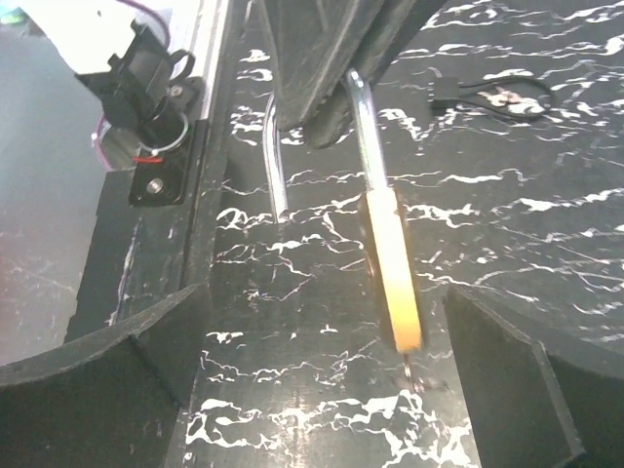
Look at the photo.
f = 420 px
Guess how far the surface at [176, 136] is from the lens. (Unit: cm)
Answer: 53.2 cm
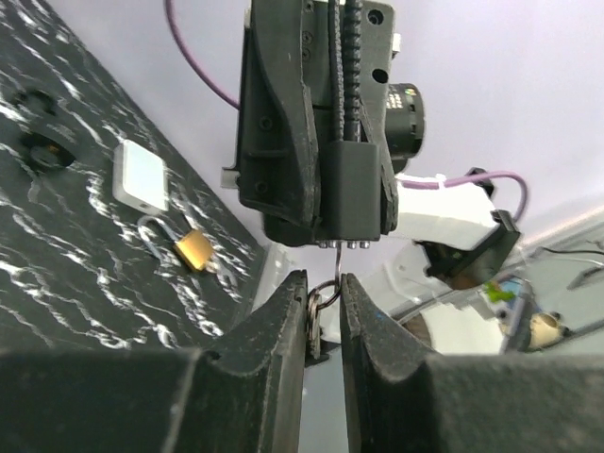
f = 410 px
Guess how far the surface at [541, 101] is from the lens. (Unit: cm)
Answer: 68.9 cm
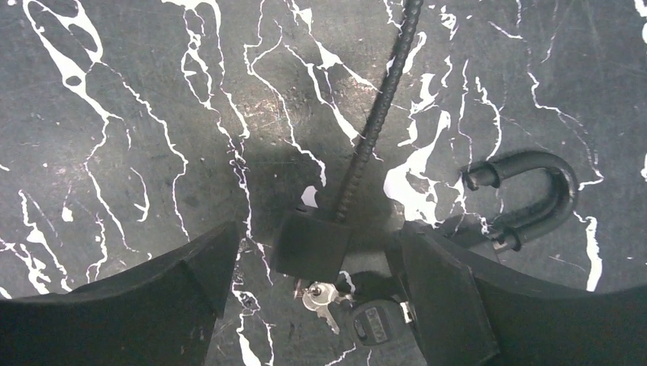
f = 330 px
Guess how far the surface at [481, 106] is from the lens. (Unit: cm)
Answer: 15.8 cm
